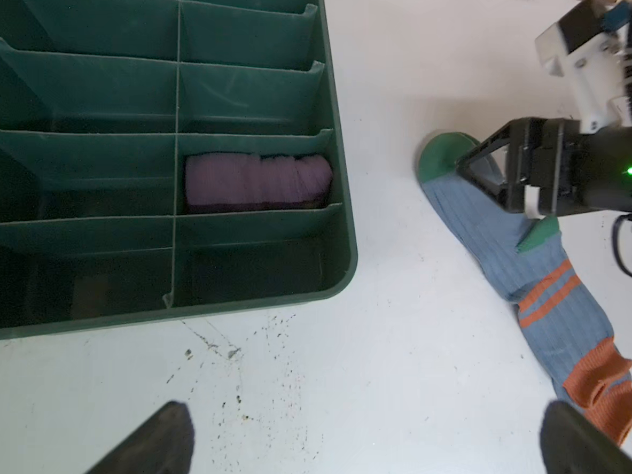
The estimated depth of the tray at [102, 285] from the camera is 0.301 m.
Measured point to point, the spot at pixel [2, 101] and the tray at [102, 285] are 0.135 m apart.
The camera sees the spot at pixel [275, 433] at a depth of 0.288 m.
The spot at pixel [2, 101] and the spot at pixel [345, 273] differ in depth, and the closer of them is the spot at pixel [345, 273].
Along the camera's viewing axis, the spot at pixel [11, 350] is 0.284 m out.
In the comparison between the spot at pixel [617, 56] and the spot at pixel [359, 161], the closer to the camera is the spot at pixel [617, 56].
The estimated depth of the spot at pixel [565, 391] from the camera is 0.320 m.
